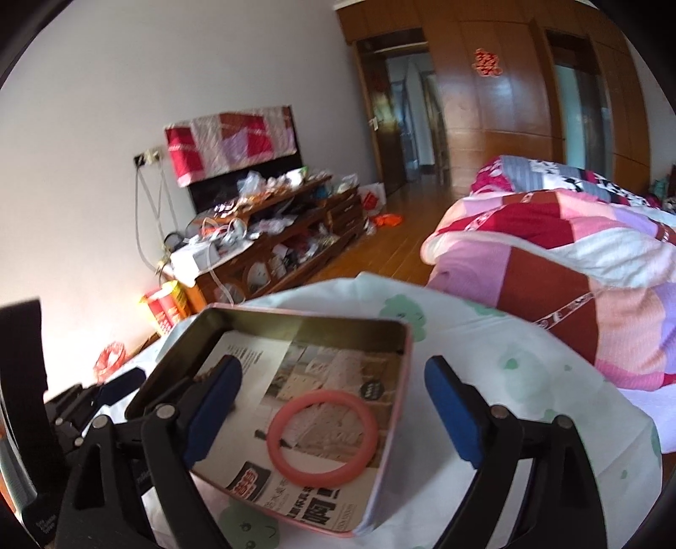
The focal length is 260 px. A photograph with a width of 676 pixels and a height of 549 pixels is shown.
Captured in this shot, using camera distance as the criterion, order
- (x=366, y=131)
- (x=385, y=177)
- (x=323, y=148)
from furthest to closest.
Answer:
(x=385, y=177) > (x=366, y=131) > (x=323, y=148)

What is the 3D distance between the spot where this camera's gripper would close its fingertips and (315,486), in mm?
91

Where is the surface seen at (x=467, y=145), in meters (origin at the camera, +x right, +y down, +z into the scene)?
(1.470, -1.534, 2.167)

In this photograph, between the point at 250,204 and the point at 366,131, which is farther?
the point at 366,131

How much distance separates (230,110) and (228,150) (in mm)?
410

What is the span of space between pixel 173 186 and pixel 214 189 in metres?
0.257

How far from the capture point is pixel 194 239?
1.189 m

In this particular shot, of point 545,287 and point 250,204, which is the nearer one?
point 545,287

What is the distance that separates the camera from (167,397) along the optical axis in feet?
0.447

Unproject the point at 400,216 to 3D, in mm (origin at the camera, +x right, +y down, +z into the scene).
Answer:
(671, -679, 2325)

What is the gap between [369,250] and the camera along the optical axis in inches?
71.73

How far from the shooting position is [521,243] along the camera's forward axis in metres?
0.373

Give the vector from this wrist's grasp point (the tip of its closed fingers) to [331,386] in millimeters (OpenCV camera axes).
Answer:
(0, 43, 71)

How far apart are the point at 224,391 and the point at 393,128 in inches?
147.74

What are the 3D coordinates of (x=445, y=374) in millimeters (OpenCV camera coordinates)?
(46, 34, 92)

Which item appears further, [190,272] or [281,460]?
[190,272]

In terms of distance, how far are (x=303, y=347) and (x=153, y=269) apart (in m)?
1.364

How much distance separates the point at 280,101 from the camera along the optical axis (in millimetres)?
1616

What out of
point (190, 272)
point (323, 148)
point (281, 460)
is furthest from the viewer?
point (323, 148)

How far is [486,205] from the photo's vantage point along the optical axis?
63.6cm

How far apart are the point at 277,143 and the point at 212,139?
0.505 meters

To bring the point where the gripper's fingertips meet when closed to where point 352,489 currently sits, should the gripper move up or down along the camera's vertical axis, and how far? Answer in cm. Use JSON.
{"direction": "down", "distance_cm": 8.8}

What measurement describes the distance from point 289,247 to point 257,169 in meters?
0.549

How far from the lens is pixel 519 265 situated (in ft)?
1.076

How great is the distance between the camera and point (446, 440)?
140mm

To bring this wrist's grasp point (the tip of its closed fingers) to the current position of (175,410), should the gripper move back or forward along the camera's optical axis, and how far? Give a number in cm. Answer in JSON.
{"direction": "back", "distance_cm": 6.2}

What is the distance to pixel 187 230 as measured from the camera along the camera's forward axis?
132.7 centimetres
